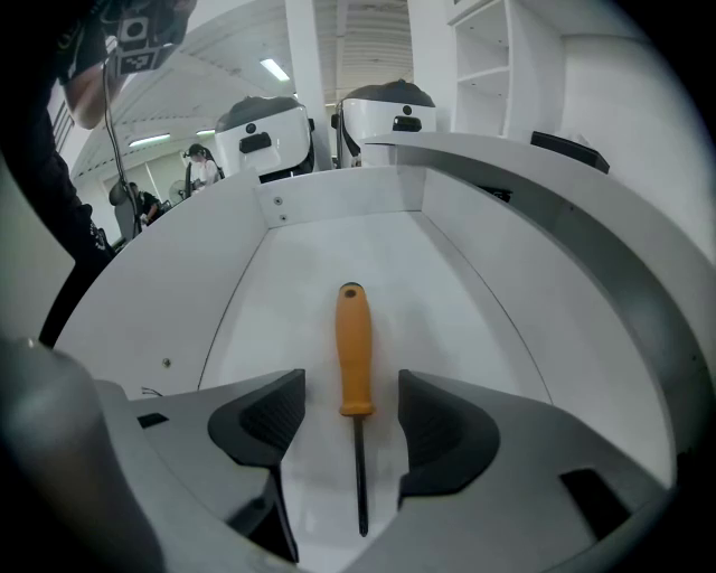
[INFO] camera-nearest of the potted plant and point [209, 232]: Not in this picture
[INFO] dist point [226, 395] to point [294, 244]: 22.3 cm
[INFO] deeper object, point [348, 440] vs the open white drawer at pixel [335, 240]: The open white drawer at pixel [335, 240]
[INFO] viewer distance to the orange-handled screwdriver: 11.0 cm
